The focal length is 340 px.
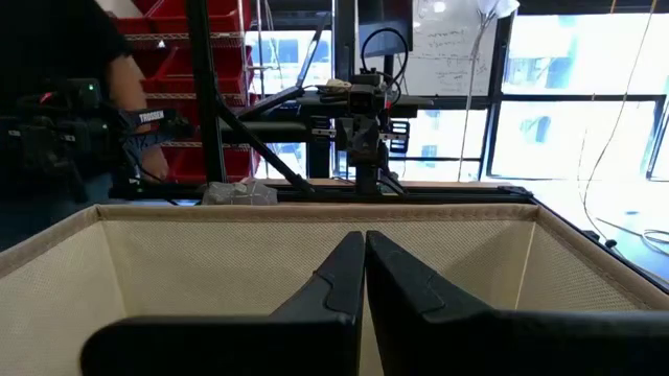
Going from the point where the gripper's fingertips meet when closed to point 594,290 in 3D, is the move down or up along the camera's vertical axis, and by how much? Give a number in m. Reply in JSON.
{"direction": "down", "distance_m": 0.034}

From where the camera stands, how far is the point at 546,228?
0.211 meters

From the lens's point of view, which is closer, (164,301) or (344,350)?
(344,350)

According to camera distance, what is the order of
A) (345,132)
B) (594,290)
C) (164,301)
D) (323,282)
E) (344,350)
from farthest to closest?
(345,132), (164,301), (594,290), (323,282), (344,350)

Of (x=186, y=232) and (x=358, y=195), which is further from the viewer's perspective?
(x=358, y=195)

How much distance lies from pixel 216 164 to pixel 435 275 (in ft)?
2.629

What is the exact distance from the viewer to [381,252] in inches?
3.37

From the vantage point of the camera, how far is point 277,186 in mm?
850

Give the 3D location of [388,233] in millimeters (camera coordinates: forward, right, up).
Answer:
(224, 35, -29)

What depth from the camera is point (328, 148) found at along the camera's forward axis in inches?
45.09

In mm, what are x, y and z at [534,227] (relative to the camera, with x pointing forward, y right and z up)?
(222, 132, -25)

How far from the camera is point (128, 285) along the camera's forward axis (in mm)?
233

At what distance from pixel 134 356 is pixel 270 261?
19.8 centimetres

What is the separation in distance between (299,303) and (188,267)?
0.639ft

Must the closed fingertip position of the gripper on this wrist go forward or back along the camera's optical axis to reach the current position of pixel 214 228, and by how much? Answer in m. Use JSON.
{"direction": "forward", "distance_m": 0.114}

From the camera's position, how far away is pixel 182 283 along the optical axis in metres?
0.232

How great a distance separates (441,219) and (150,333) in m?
0.211

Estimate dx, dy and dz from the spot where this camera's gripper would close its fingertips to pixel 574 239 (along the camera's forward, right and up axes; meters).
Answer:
(0.078, 0.123, -0.010)

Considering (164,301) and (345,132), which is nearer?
(164,301)

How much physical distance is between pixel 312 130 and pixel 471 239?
0.445m

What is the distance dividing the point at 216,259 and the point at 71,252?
0.276ft

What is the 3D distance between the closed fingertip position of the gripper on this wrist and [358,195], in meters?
0.658

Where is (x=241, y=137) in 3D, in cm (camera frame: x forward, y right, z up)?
(82.8, -22.7, 12.7)

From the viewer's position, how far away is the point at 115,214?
8.68 inches

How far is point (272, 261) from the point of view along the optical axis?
0.747 ft

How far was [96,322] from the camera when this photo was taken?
0.219 meters

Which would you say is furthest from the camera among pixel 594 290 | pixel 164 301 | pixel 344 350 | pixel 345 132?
pixel 345 132
